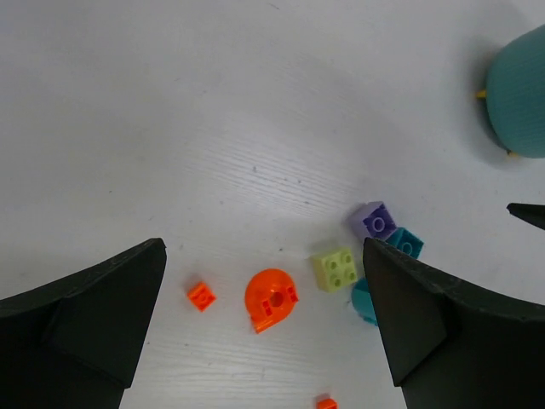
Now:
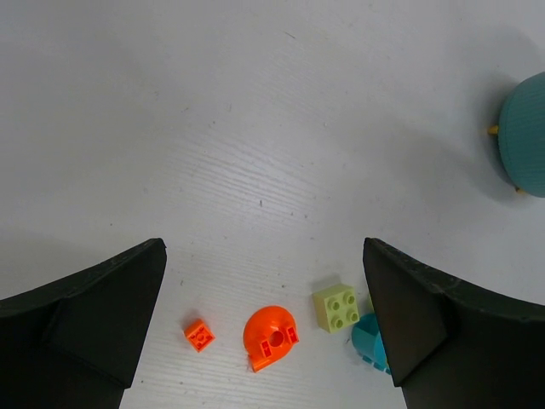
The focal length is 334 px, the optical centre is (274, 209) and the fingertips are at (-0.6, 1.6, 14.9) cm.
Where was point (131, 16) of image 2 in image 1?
out of view
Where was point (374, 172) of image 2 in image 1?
[365, 139]
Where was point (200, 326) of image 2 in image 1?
[201, 287]
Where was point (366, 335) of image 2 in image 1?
[366, 295]
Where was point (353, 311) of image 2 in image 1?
[351, 270]
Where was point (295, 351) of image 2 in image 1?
[295, 310]
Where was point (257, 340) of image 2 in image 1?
[258, 301]
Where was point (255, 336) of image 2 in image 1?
[255, 297]
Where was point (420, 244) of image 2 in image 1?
[414, 208]
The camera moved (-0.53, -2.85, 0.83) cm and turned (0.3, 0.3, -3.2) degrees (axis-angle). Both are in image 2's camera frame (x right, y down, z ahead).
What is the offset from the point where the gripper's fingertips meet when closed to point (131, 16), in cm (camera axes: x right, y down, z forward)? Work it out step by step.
In image 1: out of view, so can't triangulate
Depth ≈ 23.9 cm
Right of the camera ≈ -10.4 cm
Down from the camera ≈ -14.0 cm
Offset = (right, down, depth) - fingertips = (-10.4, -14.0, 23.9) - (-0.6, 1.6, 14.9) = (-9.8, -15.6, 9.0) cm
Between the fingers? no
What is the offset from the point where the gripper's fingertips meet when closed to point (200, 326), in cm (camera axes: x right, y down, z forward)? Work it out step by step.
In image 1: (201, 287)
Lens distortion: small
Corrected for the turn = (201, 287) rotated by (-0.3, -0.3, 3.2) degrees = (195, 285)
Disparity in y = 285 - 326 = -41 px
Pixels from centre = 285 - 209 = 76 px
Depth = (focal length * move down - pixels from centre * move ahead) / disparity = (334 * (-2.85) - 76 * 0.83) / (-41) = (-951.9 - 63.08) / (-41) = -1014.98 / (-41) = 24.8 cm
Right of the camera = (x - centre x) * depth / focal length = (200 - 274) * 24.8 / 334 = -5.5 cm
Down from the camera = (y - centre y) * depth / focal length = (326 - 209) * 24.8 / 334 = 8.7 cm
Offset = (right, down, depth) - fingertips = (-5.5, 8.7, 24.8) - (-0.6, 1.6, 14.9) = (-4.9, 7.1, 9.9) cm
Between the fingers? no
